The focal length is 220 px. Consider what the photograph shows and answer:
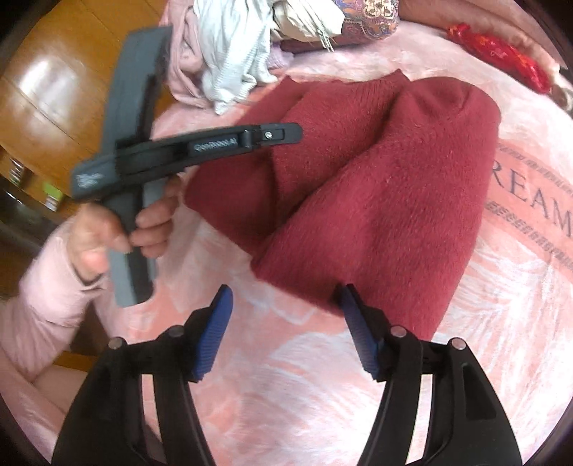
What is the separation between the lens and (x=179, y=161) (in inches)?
3.70

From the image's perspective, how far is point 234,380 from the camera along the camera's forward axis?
0.610 feet

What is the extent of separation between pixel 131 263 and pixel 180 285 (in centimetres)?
13.7

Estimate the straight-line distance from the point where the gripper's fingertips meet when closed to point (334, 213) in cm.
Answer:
6.0

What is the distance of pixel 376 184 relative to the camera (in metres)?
0.142

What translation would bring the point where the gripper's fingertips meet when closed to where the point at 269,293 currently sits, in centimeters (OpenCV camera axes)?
(-1.9, 2.0, 8.0)

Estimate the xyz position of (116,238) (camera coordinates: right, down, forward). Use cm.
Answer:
(-10.8, 0.2, 10.8)

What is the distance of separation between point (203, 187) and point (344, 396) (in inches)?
10.83

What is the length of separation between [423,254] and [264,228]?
14.7 centimetres

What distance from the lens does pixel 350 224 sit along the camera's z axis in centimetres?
14.0

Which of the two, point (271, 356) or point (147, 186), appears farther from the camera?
point (271, 356)

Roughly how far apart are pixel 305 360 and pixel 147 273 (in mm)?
152

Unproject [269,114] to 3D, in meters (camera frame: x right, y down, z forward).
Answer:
(-0.026, -0.175, 0.285)

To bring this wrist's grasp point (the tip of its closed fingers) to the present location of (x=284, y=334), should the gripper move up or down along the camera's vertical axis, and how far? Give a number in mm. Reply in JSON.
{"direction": "down", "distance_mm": 54}

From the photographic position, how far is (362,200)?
0.463 ft

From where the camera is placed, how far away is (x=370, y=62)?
0.303 metres

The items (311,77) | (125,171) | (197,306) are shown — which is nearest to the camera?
(125,171)

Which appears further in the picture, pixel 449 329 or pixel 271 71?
pixel 271 71

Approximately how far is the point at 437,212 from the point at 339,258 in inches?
3.03

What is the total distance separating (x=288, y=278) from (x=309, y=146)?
127 millimetres

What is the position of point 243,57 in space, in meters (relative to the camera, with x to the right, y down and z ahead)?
(-0.081, -0.328, 0.300)

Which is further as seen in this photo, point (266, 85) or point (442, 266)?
point (266, 85)

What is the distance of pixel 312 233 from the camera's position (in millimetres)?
141

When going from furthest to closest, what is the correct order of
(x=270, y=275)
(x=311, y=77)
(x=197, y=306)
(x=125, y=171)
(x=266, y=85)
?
(x=266, y=85) → (x=311, y=77) → (x=197, y=306) → (x=270, y=275) → (x=125, y=171)

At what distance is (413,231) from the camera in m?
0.127

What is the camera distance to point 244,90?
0.384 meters

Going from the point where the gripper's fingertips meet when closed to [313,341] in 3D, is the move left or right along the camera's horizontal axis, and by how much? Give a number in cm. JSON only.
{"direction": "right", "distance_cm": 2.2}
